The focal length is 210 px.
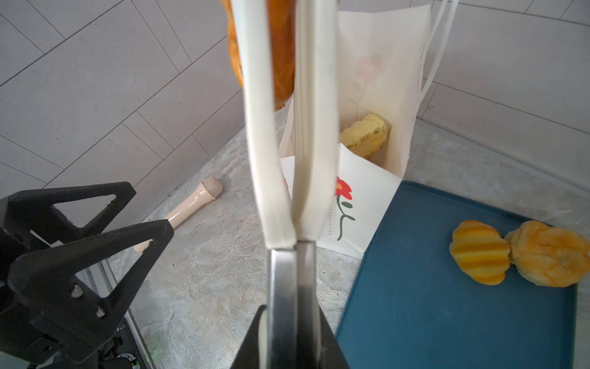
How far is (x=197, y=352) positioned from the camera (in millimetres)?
377

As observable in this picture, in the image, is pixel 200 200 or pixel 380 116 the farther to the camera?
pixel 200 200

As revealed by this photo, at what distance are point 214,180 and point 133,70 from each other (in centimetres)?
25.9

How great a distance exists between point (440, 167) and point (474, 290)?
214 mm

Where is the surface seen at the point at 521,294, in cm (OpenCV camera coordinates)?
(35.3, 13.1, 30.7)

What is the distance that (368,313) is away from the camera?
1.111 feet

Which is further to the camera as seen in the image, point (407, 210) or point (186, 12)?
point (186, 12)

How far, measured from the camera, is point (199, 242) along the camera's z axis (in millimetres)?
469

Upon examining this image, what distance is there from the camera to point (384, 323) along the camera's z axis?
0.33 meters

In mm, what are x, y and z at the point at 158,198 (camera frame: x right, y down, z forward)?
(-360, -2, 592)

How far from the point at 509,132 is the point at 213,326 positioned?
0.65 metres

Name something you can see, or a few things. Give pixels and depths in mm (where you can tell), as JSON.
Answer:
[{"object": "striped roll", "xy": [478, 252], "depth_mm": 303}, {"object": "pale yellow pastry", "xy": [366, 136], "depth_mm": 336}, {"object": "bag", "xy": [367, 191], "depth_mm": 199}, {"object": "knobbly bun", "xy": [549, 255]}, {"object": "tray", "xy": [415, 288], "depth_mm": 337}, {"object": "loaf", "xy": [283, 57]}]

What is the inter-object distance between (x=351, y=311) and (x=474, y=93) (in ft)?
1.43

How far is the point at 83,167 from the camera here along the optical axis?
0.44 meters

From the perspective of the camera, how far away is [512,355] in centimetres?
28.3

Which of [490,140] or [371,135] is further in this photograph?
[490,140]

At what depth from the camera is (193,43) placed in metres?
0.48

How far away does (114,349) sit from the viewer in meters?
0.40
